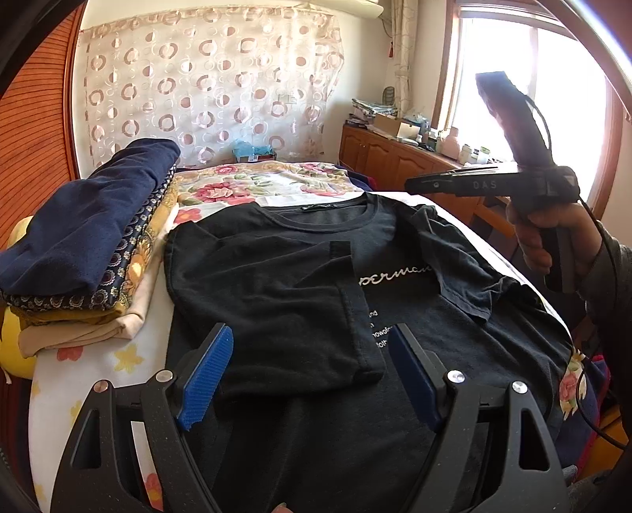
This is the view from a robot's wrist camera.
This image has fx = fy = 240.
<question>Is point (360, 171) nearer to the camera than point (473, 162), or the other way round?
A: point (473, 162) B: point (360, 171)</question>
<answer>A: point (473, 162)</answer>
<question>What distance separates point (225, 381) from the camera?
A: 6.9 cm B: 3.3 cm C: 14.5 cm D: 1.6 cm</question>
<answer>C: 14.5 cm</answer>
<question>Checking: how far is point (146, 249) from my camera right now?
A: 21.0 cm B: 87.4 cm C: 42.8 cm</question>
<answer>A: 21.0 cm</answer>
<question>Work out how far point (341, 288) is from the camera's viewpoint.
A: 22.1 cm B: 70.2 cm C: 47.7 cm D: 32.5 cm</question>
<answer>A: 22.1 cm</answer>
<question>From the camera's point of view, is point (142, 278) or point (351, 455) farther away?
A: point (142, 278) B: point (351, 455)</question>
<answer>A: point (142, 278)</answer>
